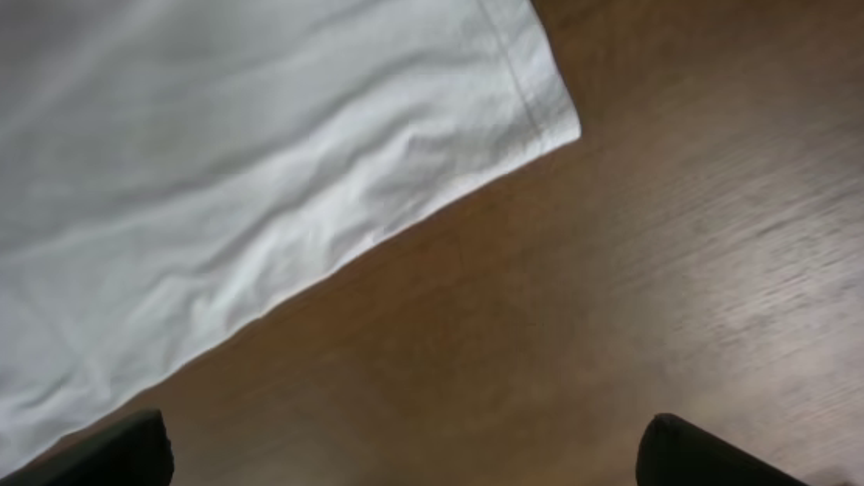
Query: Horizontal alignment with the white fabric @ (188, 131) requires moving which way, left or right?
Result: Left, that's it.
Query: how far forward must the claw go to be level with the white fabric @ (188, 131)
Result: 198 millimeters forward.
